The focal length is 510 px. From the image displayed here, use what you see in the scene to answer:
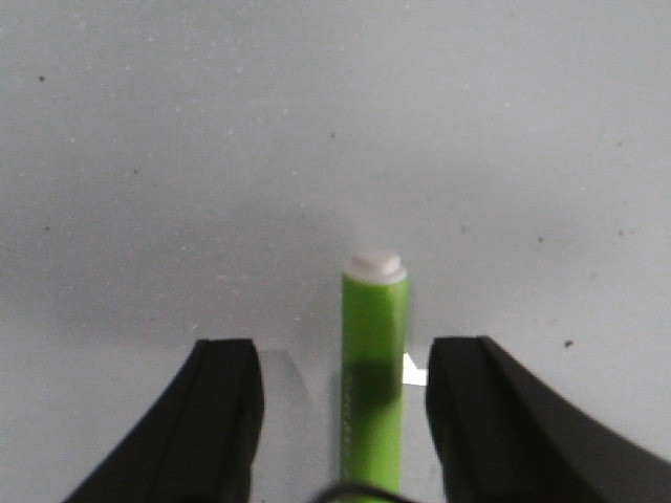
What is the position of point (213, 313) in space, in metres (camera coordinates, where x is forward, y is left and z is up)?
(0.133, 0.031, -0.019)

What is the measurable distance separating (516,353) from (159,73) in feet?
0.369

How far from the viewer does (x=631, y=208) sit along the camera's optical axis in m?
0.128

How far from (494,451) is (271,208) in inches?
2.90

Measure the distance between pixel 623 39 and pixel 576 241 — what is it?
48 mm

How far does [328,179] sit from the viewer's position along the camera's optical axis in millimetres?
126

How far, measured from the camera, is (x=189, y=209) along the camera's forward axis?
12.7 centimetres

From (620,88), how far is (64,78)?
0.427ft

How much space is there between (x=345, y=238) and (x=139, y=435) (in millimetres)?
65

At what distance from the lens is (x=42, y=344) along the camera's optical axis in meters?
0.134

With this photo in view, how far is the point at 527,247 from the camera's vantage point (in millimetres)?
130

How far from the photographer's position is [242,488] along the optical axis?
9.0cm

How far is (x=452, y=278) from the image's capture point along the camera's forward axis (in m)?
0.131

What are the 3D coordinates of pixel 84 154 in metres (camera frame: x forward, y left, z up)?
(0.125, 0.059, 0.020)

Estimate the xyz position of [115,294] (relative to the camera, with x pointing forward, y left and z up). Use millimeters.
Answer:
(132, 55, -14)

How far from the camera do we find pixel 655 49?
0.397ft

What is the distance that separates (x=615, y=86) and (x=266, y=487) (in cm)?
13.6

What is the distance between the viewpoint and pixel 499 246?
0.130 m
